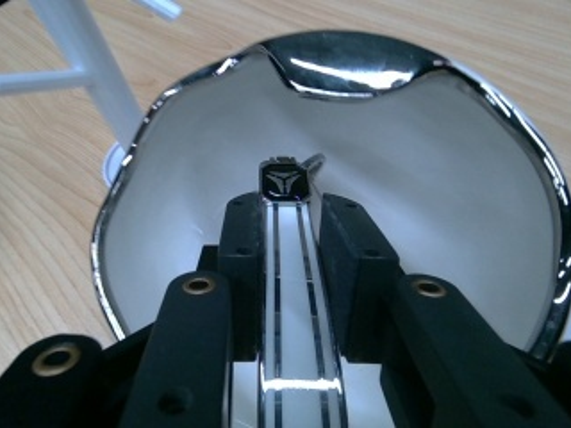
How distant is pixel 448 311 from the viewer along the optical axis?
2.63 inches

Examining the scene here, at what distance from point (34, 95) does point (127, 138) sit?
16.2 cm

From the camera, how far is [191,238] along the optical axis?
0.158 m

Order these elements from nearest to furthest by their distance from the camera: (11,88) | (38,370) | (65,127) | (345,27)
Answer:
(38,370) → (11,88) → (65,127) → (345,27)

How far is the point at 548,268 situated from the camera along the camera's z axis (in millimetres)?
96

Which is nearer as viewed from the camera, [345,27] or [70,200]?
[70,200]

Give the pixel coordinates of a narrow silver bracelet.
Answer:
[288,295]

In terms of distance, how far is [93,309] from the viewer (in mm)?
199

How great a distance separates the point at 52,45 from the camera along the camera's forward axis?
332mm

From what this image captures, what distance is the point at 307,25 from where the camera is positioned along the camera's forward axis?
0.304 metres

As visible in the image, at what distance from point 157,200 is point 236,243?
71 mm

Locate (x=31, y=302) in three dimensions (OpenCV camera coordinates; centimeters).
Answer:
(-14.0, 4.9, 20.4)

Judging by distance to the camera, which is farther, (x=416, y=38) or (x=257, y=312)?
(x=416, y=38)

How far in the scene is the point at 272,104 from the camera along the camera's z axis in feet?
0.403

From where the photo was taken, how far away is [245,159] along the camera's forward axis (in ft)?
0.476

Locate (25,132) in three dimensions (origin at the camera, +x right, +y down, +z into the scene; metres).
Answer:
(-0.194, -0.061, 0.276)

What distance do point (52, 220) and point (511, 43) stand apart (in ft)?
1.056

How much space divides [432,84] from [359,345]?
69mm
